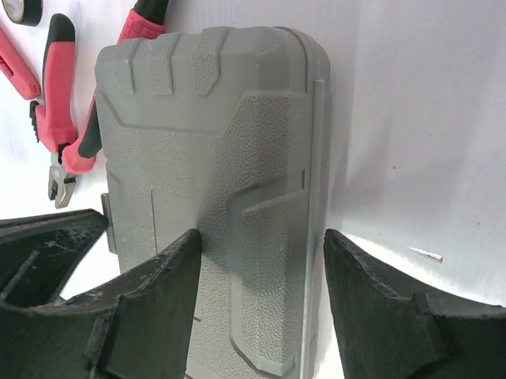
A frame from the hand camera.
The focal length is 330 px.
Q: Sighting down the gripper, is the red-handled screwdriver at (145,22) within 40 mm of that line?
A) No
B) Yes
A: A
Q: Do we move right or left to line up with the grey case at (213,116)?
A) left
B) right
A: A
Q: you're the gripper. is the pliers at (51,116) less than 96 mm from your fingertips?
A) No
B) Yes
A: A
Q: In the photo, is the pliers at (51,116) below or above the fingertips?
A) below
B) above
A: B
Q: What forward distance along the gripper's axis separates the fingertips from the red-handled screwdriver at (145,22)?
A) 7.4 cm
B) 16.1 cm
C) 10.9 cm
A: C
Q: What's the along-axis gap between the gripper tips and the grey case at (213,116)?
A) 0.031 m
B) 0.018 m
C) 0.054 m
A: B
